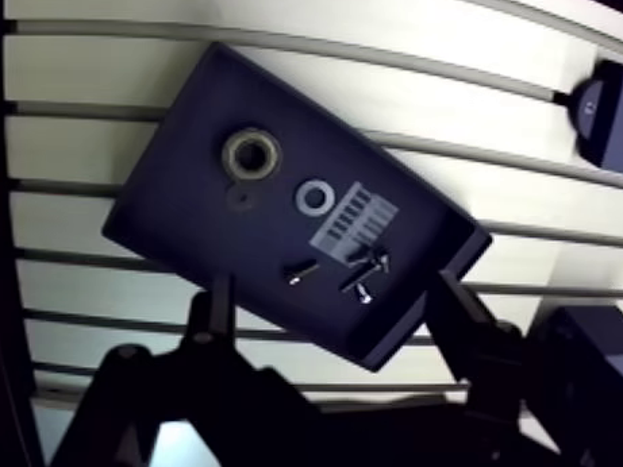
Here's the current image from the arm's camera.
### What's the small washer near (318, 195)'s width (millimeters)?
23

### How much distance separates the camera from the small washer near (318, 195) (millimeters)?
311

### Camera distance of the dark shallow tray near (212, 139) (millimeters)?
295

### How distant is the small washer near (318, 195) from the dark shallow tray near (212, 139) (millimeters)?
72

